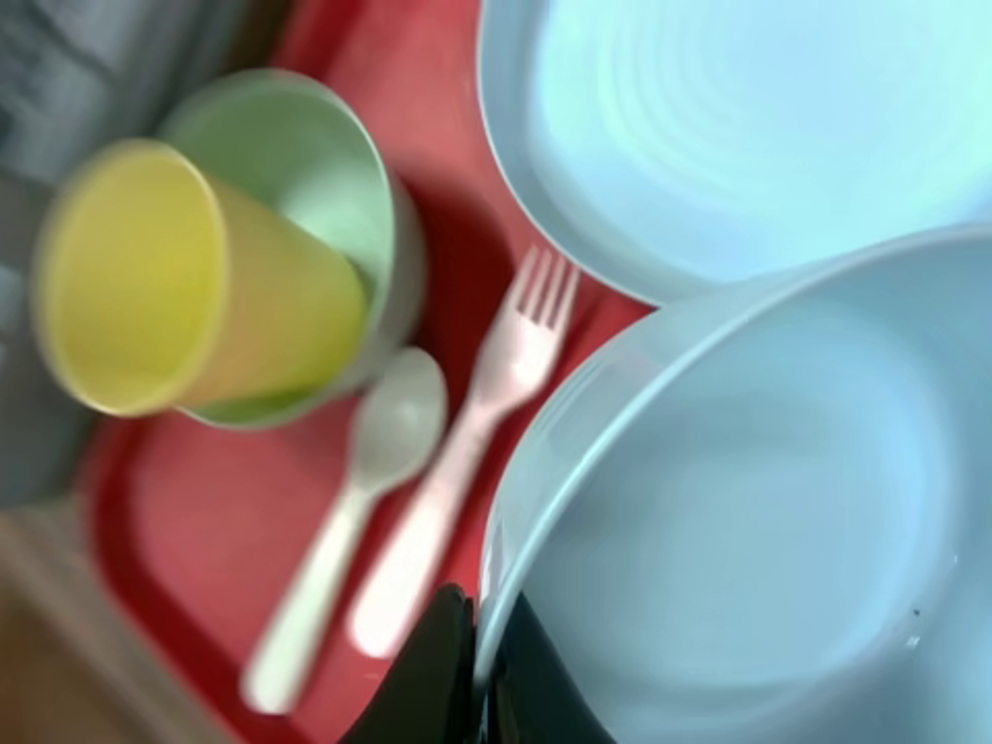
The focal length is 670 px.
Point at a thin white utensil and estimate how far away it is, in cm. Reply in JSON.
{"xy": [521, 344], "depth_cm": 22.7}
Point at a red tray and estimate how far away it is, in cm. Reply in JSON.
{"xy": [209, 497], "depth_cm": 28.9}
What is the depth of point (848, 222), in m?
0.194
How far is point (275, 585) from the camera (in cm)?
27.3
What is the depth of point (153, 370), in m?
0.219
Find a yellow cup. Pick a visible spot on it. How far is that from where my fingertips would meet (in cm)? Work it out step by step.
Where the fingertips would meet: pixel (475, 616), depth ≈ 9.5 cm
Yellow cup: pixel (174, 300), depth ≈ 22.9 cm
Ahead = object depth − fingertip depth = 22.9 − 9.5 = 13.4 cm
Right of the fingertips ≈ -10.3 cm
Down from the fingertips ≈ -5.9 cm
Distance = √(ahead² + right² + down²) = √(13.4² + (-10.3)² + (-5.9)²) = 17.9 cm
